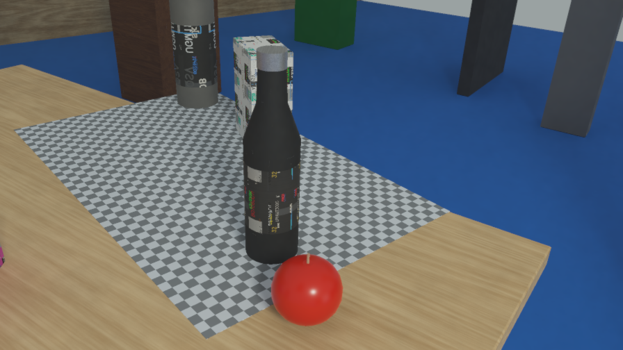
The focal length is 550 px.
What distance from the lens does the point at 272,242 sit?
59.2 cm

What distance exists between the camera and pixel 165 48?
255.0 centimetres

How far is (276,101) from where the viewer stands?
0.533 meters

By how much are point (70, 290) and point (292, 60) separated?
0.435 metres

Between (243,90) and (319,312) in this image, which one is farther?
(243,90)

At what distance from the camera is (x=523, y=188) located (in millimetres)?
2112

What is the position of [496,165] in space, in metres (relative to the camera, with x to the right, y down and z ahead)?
(0.764, -0.039, 2.281)

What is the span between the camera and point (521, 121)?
2.733 m

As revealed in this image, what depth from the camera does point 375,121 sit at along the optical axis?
266.7 centimetres

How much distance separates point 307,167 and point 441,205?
1260 millimetres

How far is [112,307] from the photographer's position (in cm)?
53.8

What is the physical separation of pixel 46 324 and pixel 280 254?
237 millimetres

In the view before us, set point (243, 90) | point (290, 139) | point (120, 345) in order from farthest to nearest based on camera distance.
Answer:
point (243, 90)
point (290, 139)
point (120, 345)

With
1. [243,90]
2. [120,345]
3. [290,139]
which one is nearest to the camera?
[120,345]

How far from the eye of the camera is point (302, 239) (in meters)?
0.650

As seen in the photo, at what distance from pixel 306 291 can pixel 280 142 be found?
148 mm

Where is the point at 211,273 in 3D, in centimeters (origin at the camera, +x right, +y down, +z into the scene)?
(-10.7, 10.6, 58.8)

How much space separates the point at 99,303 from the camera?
0.542m

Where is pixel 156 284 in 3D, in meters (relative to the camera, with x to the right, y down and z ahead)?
(-0.161, 0.113, 0.570)

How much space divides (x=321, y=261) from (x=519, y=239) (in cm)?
28.7

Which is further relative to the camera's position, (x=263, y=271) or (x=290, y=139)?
(x=263, y=271)

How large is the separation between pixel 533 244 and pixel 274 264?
31.1 cm
